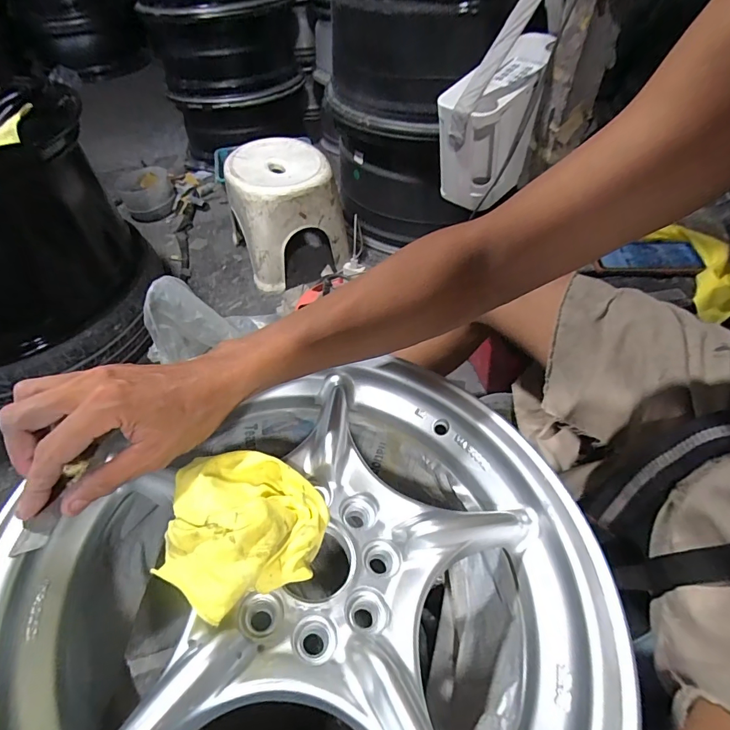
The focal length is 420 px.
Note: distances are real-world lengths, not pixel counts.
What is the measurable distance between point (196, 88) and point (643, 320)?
115.9cm

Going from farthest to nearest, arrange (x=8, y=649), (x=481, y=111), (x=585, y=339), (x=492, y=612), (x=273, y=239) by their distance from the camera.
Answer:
(x=273, y=239)
(x=481, y=111)
(x=585, y=339)
(x=492, y=612)
(x=8, y=649)

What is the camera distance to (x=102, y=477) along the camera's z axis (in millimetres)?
268

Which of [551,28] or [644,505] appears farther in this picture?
[551,28]

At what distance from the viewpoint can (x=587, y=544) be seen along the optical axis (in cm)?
32.3

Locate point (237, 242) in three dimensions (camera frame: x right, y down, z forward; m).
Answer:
(-0.333, -0.313, 1.069)

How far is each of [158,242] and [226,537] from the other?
1016 mm

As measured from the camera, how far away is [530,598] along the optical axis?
0.320m

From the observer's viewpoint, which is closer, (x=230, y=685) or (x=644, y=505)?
(x=230, y=685)

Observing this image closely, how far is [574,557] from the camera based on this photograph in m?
0.319

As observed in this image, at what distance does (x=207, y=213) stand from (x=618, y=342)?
104.0cm

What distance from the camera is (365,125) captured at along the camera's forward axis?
2.826 feet

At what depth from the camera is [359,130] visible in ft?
2.875

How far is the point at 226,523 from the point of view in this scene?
261 mm

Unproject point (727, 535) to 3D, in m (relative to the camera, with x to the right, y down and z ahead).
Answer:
(0.262, 0.125, 0.321)

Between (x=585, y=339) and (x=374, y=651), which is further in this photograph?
(x=585, y=339)

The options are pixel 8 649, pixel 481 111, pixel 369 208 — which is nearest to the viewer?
pixel 8 649

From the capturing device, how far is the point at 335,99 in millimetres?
876

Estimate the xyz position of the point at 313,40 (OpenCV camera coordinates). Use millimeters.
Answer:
(-153, -940, 1234)

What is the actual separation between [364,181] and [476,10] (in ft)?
1.186

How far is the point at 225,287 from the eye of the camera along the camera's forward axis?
3.207ft

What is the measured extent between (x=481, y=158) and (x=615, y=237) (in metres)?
0.430

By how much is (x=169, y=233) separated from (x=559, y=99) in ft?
3.005
